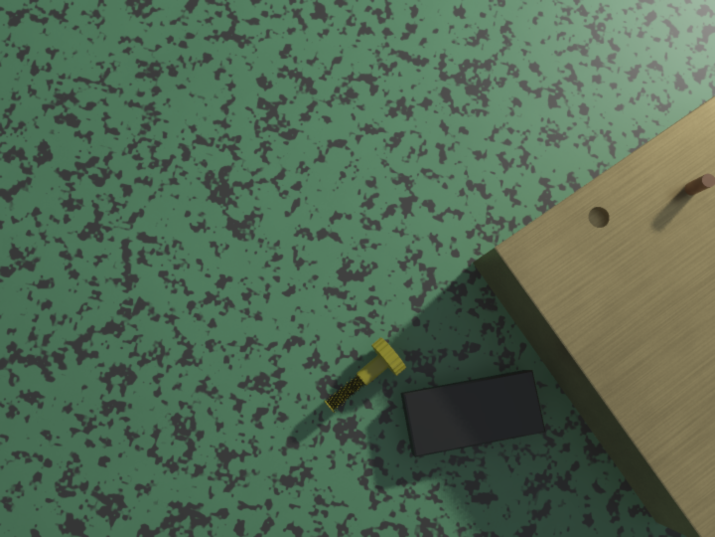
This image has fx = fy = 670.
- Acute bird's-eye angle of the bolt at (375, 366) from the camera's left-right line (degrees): 39
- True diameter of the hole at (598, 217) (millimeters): 10
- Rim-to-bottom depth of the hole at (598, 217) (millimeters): 5
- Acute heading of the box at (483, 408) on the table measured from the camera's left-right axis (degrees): 10
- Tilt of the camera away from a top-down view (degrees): 9
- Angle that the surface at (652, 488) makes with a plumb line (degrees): 0
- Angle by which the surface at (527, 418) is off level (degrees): 0
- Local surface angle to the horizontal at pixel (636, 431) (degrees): 0
